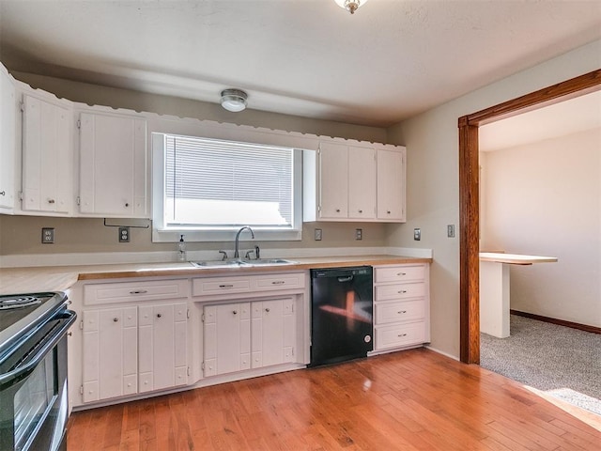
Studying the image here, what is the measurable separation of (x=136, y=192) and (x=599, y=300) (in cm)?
514

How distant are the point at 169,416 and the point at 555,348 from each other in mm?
3668

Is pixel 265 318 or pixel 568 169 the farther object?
pixel 568 169

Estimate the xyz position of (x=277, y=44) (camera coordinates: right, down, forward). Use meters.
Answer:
(-0.15, -1.19, 2.18)

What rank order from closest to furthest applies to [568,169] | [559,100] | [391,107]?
1. [559,100]
2. [391,107]
3. [568,169]

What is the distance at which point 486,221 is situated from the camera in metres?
5.28

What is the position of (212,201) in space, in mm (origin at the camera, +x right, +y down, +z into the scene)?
(-835, -228, 3141)

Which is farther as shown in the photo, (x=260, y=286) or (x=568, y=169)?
(x=568, y=169)

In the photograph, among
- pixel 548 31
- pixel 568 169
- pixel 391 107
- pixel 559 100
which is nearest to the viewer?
pixel 548 31

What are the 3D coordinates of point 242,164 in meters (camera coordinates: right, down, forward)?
(-0.57, -0.60, 3.27)

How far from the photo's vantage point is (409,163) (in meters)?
3.69

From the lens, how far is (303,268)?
283 cm

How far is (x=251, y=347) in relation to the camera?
104 inches

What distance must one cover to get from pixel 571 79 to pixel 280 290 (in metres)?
2.60

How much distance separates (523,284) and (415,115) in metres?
3.01

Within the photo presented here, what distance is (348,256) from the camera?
372 centimetres

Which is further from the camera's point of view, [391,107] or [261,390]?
[391,107]

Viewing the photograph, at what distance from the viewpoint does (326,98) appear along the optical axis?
3.08 metres

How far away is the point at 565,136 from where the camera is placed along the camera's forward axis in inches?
169

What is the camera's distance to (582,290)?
13.4 ft

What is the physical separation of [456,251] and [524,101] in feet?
4.40

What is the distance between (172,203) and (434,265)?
8.58 ft

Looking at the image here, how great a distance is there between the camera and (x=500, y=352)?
3.24 metres
